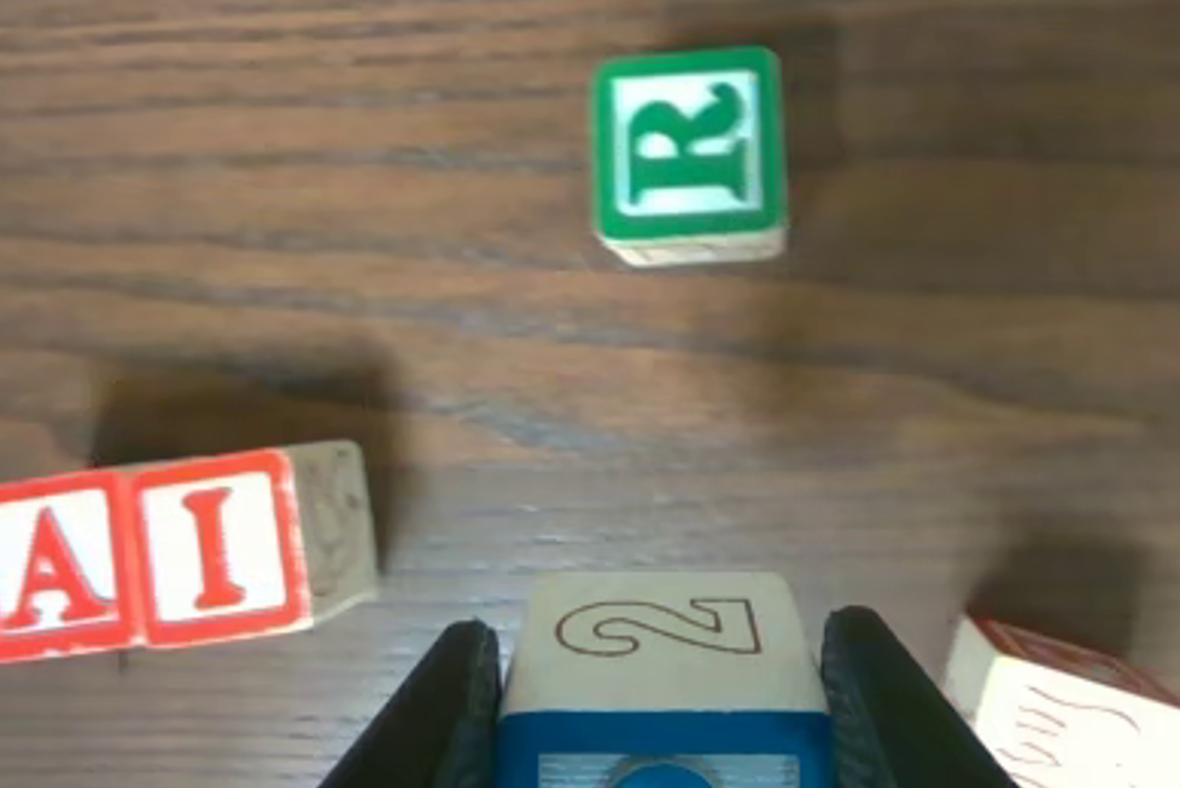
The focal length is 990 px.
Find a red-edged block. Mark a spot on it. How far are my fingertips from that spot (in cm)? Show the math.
Where the fingertips would meet: pixel (642, 696), depth ≈ 9.5 cm
Red-edged block: pixel (50, 524), depth ≈ 16.8 cm
Ahead = object depth - fingertip depth = 16.8 - 9.5 = 7.3 cm
Right of the fingertips ≈ -10.1 cm
Down from the fingertips ≈ -0.2 cm
Straight-line distance = √(ahead² + right² + down²) = √(7.3² + (-10.1)² + (-0.2)²) = 12.5 cm
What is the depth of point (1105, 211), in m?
0.18
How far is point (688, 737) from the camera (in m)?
0.08
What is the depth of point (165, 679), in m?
0.20
